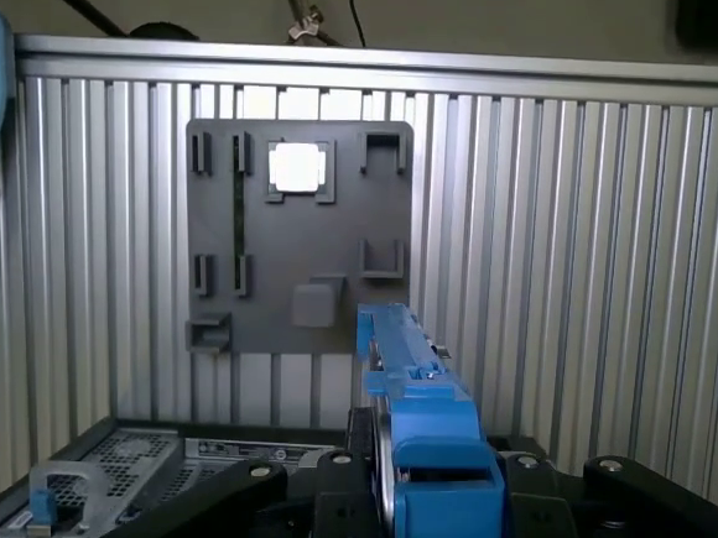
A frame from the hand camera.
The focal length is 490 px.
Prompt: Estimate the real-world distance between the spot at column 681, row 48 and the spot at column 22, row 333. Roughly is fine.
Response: 1533 mm

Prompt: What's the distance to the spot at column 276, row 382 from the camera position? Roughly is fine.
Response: 471 mm

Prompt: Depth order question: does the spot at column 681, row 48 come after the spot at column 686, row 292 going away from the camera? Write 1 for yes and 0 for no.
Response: 1

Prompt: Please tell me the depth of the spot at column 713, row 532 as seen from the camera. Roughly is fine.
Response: 85 mm

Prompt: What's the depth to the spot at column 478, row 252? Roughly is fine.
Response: 465 mm

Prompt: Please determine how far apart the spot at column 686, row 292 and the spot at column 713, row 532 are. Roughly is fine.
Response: 460 mm

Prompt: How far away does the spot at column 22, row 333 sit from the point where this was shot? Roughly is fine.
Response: 465 mm

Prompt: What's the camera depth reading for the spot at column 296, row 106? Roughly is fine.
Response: 461 mm

